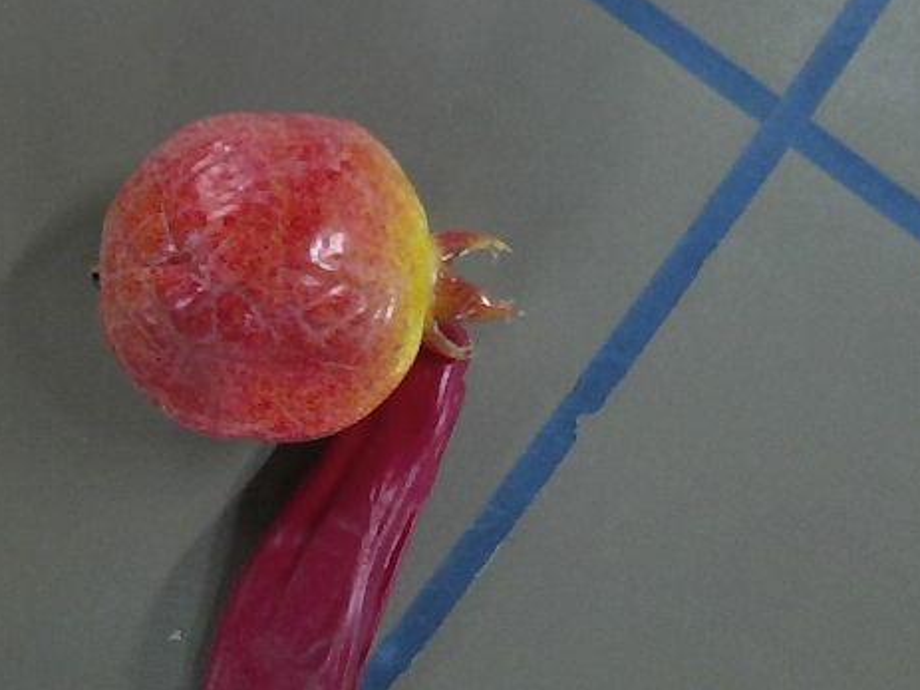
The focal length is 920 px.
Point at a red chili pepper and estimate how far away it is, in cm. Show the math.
Location: (312, 591)
Opposite edges: (289, 507), (405, 550)
Apparent span = sqrt((405 - 289)^2 + (550 - 507)^2) = 124 px
True span: about 3.2 cm
Depth = focal length * true span / apparent span = 920 * 3.2 / 124 = 23.7 cm
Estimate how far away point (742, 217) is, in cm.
25.9
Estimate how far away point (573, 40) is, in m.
0.261
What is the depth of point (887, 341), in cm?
25.7
